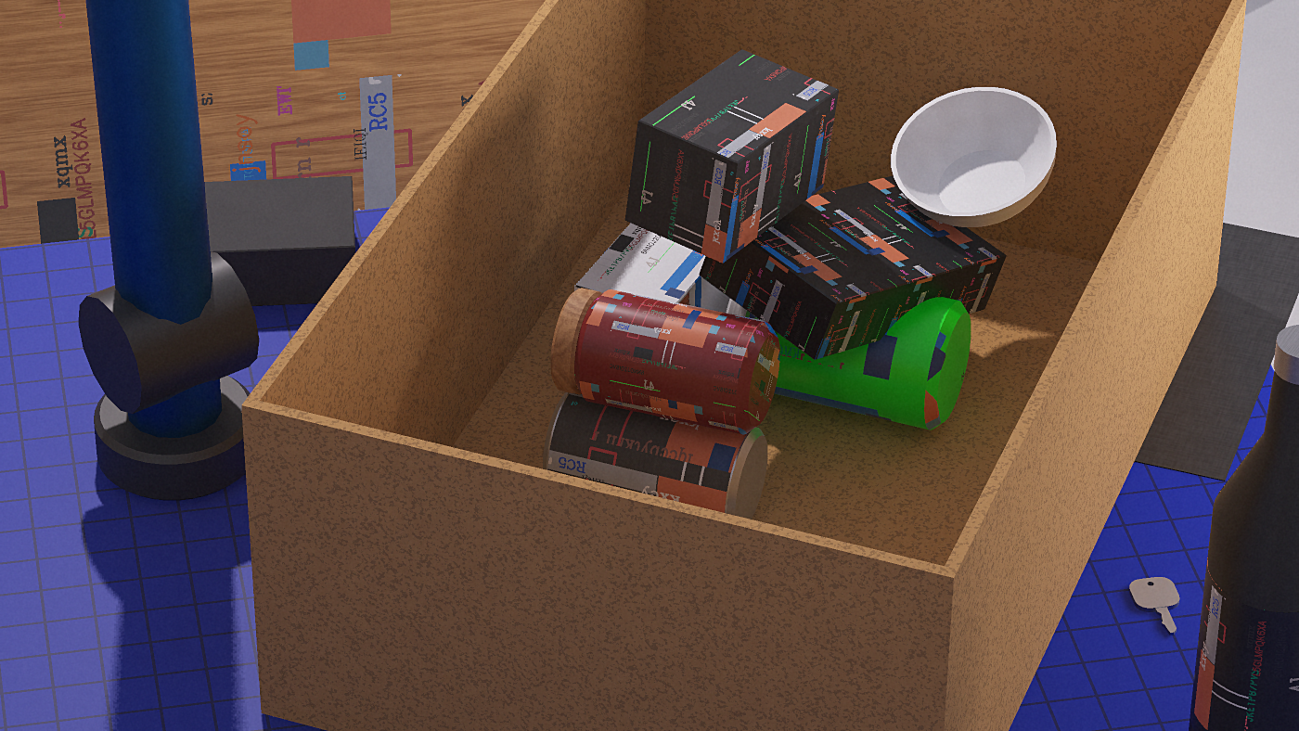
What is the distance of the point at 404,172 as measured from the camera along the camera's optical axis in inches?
126.47

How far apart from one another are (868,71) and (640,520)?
0.604 m

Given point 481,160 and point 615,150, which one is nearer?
point 481,160

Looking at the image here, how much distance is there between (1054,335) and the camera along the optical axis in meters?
2.712

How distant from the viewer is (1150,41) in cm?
266.5

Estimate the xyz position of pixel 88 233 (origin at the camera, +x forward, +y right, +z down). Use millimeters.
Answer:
(3190, -419, -99)

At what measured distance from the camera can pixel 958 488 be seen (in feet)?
8.486

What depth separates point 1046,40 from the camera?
2692mm

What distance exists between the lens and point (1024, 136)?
268.3cm

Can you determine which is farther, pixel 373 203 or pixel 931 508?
pixel 373 203

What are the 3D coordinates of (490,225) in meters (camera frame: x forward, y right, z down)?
(2.592, -0.097, -0.085)

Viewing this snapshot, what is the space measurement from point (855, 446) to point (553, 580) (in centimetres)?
38.6

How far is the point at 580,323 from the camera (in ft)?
8.234

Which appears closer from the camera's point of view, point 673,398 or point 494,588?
point 494,588

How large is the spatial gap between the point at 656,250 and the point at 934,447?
211mm

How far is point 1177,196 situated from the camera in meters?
2.554

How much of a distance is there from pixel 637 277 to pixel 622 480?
0.152m
